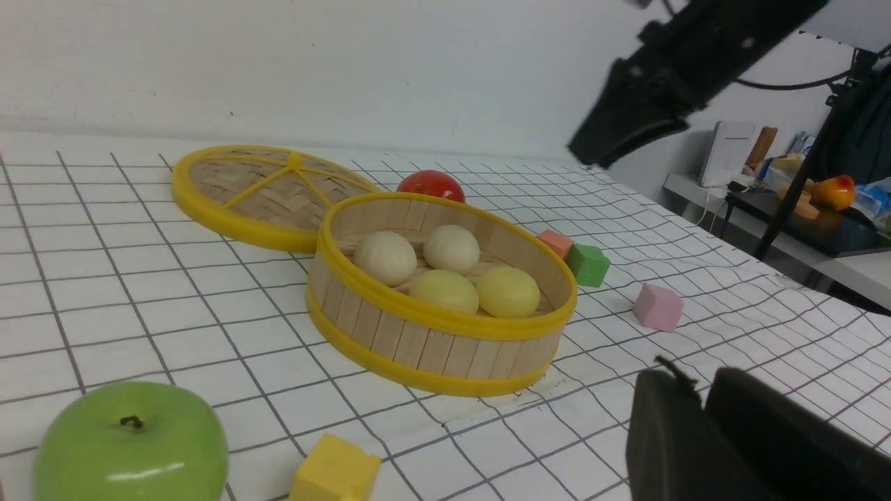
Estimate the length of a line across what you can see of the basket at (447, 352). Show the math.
True size ≈ 19.5 cm
Opposite edges: (314, 260), (562, 330)
Apparent size = √((562 − 314)² + (330 − 260)²) = 258 px
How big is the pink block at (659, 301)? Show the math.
True size ≈ 4.3 cm
Opposite edges: (653, 328), (663, 287)
Apparent size = √((663 − 653)² + (328 − 287)²) = 42 px
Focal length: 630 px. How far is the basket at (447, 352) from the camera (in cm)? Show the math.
Distance = focal length × true size ÷ apparent size = 630 × 19.5 ÷ 258 = 47.6 cm
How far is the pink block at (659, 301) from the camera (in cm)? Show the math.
Distance = focal length × true size ÷ apparent size = 630 × 4.3 ÷ 42 = 64.5 cm
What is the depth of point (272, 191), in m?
0.60
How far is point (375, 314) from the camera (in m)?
0.44
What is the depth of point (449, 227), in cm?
56.8
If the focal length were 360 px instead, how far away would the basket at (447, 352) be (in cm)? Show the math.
Distance = focal length × true size ÷ apparent size = 360 × 19.5 ÷ 258 = 27.2 cm
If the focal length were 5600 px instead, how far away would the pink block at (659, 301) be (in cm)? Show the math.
Distance = focal length × true size ÷ apparent size = 5600 × 4.3 ÷ 42 = 573.3 cm
